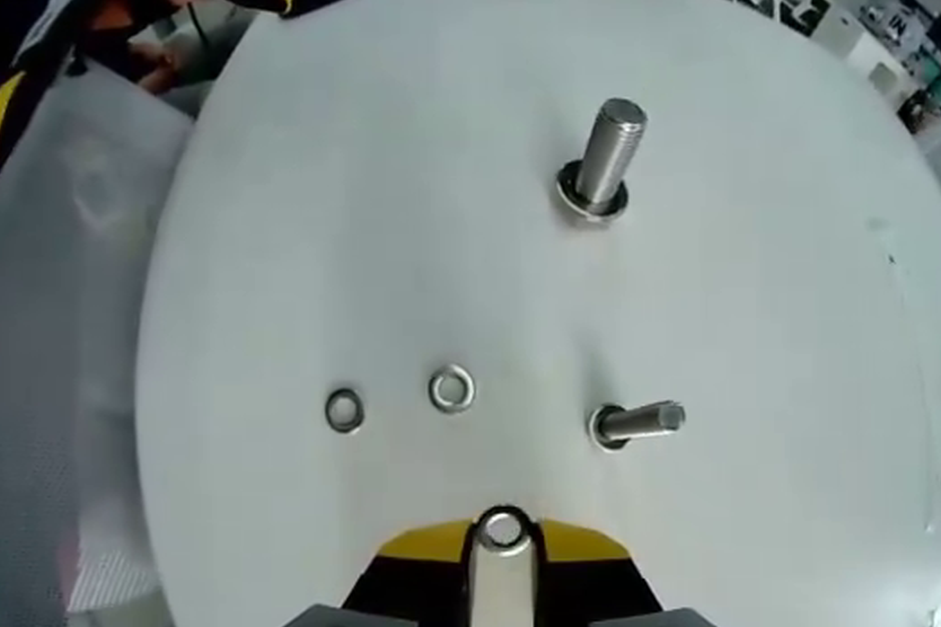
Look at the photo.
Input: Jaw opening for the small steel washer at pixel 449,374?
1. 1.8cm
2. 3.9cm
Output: 1.
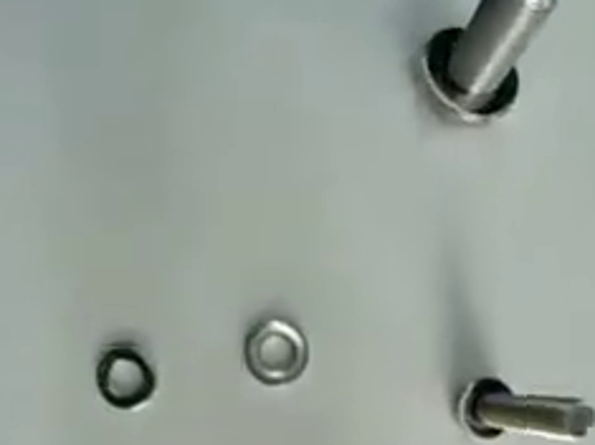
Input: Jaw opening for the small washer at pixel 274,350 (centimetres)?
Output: 1.9cm
